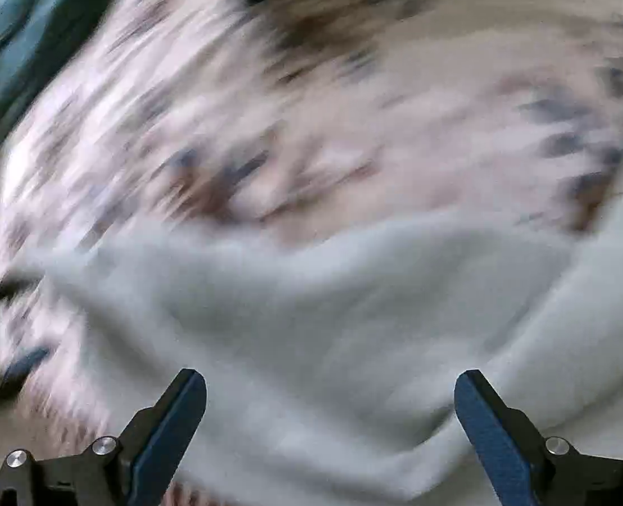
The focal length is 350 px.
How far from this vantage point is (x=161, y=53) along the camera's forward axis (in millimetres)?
257

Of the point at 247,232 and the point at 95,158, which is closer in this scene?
the point at 247,232

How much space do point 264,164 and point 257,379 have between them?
12.3cm

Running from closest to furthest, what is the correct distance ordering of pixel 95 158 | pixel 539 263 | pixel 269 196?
pixel 539 263 < pixel 269 196 < pixel 95 158

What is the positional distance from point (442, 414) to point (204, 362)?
0.142 metres

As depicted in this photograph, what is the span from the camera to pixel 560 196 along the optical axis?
5.07 inches

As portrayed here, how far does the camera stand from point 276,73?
19.8 centimetres

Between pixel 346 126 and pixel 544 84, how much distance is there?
11.2cm

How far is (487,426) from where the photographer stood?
7.7 cm

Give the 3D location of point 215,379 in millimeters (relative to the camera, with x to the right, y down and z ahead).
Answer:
(-60, 76, 193)

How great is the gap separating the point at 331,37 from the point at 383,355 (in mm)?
190

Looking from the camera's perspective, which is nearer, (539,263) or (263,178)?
(539,263)

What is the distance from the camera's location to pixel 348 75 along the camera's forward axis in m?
0.177

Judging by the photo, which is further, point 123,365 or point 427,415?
point 123,365

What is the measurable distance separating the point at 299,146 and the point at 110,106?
23.5 centimetres

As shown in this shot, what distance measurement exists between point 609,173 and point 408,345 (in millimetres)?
138

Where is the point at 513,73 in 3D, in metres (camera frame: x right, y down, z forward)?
(0.104, -0.097, 0.139)

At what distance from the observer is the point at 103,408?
0.230m

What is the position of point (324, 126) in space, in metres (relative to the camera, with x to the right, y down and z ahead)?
(0.006, -0.070, 0.180)

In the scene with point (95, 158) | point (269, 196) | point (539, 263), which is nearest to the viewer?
point (539, 263)

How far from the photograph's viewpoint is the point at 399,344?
0.159m

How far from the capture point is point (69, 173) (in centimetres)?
30.0

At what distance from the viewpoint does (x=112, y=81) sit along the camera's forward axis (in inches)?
11.38
